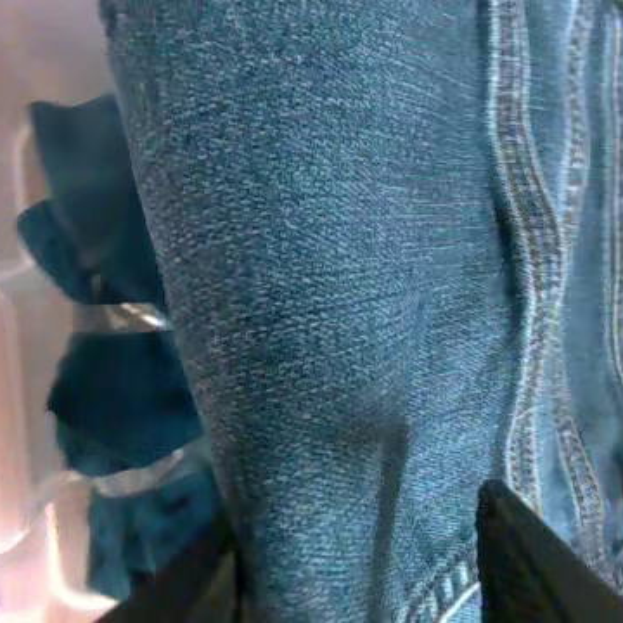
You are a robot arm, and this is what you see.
Question: Give the distance from the end effector fingertips to the teal garment at (122, 407). Round it.
Answer: roughly 6 inches

